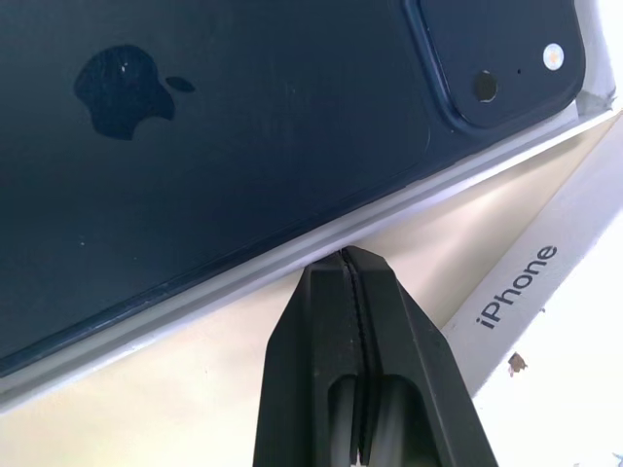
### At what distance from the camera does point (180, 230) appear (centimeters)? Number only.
8.4

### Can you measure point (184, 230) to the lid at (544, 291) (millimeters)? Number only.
92

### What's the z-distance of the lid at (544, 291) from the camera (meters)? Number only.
0.100

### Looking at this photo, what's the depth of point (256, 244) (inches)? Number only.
3.5

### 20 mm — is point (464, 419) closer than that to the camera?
Nope

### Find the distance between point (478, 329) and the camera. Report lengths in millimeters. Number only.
108

